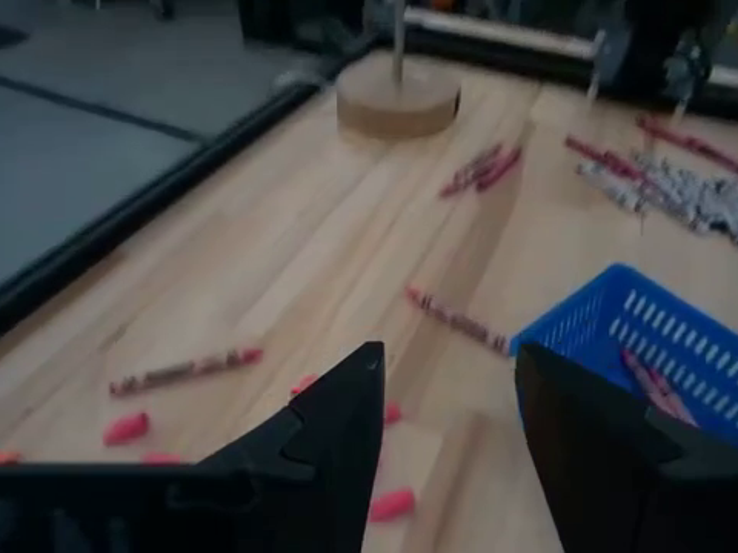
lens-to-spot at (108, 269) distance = 15.6 inches
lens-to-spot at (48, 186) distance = 77.9 inches
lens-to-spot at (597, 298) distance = 12.1 inches
